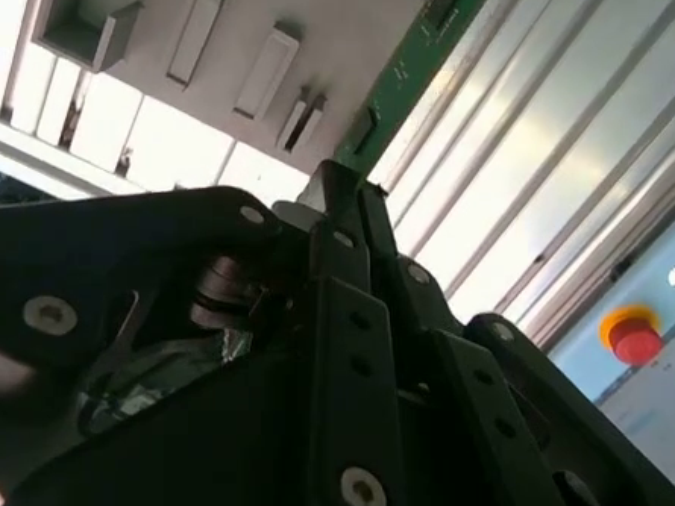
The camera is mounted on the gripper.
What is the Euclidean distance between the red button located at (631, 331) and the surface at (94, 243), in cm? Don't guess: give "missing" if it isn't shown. 37.1 cm
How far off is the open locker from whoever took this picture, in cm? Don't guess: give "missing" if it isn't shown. missing
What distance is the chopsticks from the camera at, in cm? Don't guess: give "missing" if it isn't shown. missing
